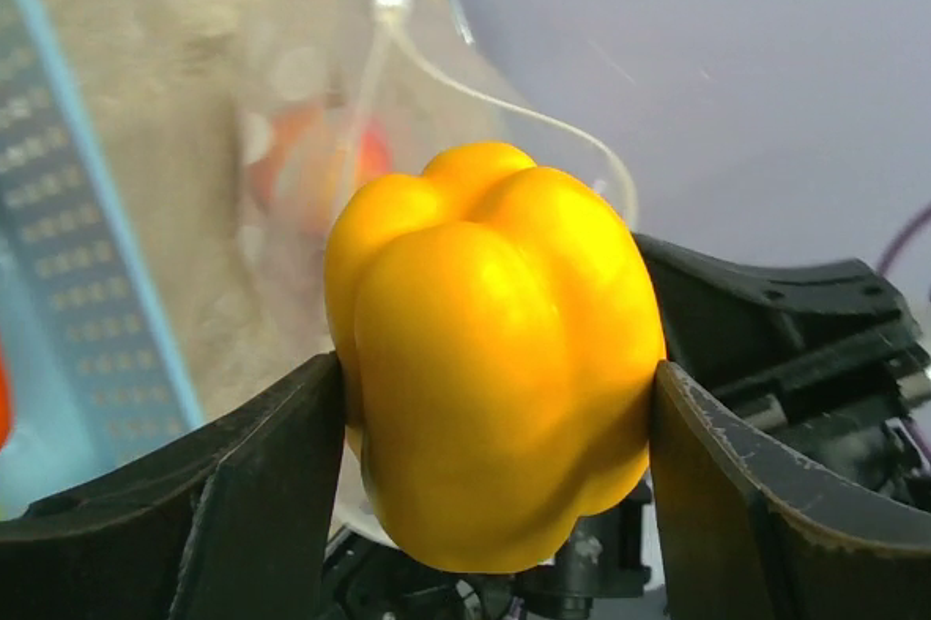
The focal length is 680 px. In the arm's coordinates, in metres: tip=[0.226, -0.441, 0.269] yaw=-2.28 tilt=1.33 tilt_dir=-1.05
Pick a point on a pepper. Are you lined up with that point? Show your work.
Pepper: at (493, 351)
Where the gripper would land if it went straight down: (40, 423)
Error right in the image ≈ -0.029 m (measured in the arm's xy plane; from this camera angle, the point appears right of the landing spot)
Error up in the image ≈ -0.003 m
Image right, in the arm's axes = (cos(yaw), sin(yaw)) = (cos(-2.28), sin(-2.28)) = (-0.651, -0.759)
Image up, in the arm's axes = (-sin(yaw), cos(yaw)) = (0.759, -0.651)
Move = error right × image right + error up × image up = -0.029 × (-0.651, -0.759) + (-0.003) × (0.759, -0.651) = (0.017, 0.024) m
New position = tip + move = (0.226, -0.441) + (0.017, 0.024) = (0.243, -0.417) m
Distance to move = √(0.017² + 0.024²) = 0.029 m
Lined up (within 0.02 m)? 0.029 ≥ 0.02, so no
